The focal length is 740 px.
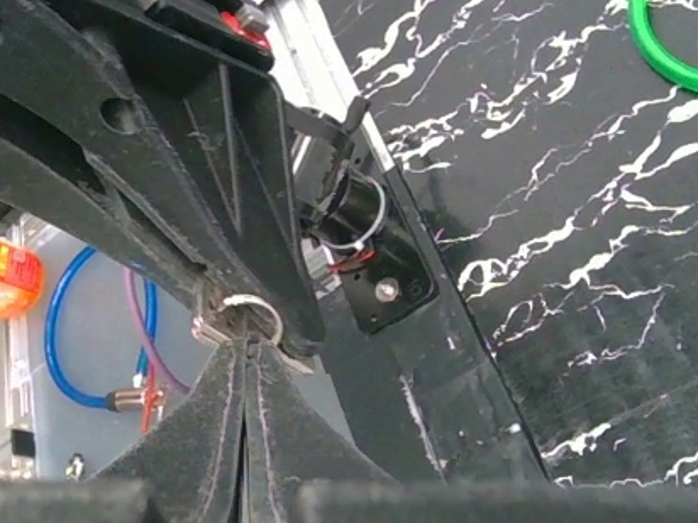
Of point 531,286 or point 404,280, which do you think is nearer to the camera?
point 531,286

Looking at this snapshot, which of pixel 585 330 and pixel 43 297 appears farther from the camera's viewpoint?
pixel 43 297

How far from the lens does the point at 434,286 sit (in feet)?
1.83

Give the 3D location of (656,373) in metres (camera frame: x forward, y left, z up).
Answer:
(0.456, -0.178, -0.066)

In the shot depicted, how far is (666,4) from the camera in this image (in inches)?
21.08

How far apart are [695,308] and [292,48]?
18.32 inches

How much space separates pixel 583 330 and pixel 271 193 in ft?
1.10

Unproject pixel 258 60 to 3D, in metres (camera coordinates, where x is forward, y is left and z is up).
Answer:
(0.204, 0.026, 0.056)

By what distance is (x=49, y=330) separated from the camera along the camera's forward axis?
81.9 centimetres

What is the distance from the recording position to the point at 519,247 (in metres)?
0.53

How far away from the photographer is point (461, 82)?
614 millimetres

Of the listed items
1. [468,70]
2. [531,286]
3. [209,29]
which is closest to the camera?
[209,29]

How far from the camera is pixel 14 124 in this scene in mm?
158

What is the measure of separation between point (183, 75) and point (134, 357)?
589 mm

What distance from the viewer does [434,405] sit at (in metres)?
0.53

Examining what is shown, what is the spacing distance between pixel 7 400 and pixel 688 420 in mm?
722

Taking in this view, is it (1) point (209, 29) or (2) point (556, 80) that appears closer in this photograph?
(1) point (209, 29)

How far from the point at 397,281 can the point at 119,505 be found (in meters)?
0.55

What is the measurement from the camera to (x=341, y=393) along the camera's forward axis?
0.57m

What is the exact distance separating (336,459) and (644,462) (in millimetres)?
405

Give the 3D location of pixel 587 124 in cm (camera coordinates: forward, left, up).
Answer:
(53.7, -16.4, 9.6)

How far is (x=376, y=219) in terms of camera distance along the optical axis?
1.906ft

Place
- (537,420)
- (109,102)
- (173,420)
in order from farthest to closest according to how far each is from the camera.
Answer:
1. (537,420)
2. (109,102)
3. (173,420)
